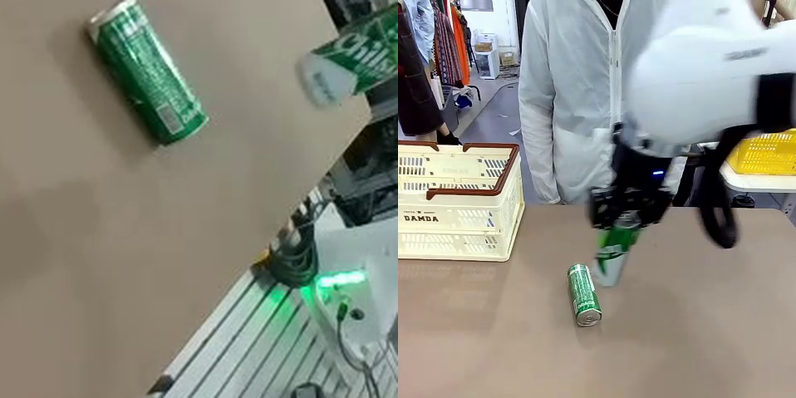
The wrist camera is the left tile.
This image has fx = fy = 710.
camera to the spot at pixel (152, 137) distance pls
The camera is 732 millimeters from the spot at pixel (152, 137).
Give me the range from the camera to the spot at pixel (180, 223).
Estimated at 731 millimeters.
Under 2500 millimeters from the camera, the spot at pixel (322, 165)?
yes
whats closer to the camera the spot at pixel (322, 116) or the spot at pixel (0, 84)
That would be the spot at pixel (0, 84).
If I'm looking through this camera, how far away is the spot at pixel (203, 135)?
Close to 817 millimeters.
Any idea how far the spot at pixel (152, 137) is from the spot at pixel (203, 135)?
Around 101 millimeters, point to point.
